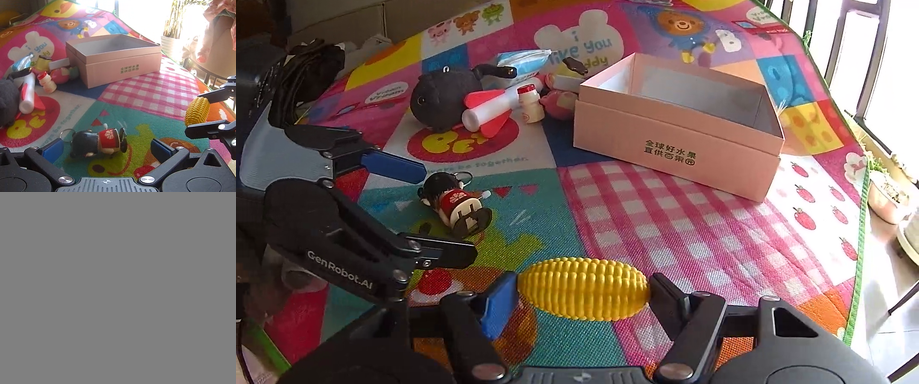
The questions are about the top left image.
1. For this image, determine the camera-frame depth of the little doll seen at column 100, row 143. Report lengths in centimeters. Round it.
Its depth is about 14 cm.
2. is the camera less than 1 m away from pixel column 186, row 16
no
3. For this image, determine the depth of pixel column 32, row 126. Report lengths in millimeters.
I'd say 186 mm.
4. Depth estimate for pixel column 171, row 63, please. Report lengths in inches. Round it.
Depth: 18 in.
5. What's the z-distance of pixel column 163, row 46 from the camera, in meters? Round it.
I'd estimate 1.62 m.
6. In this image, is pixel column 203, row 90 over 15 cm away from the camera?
yes
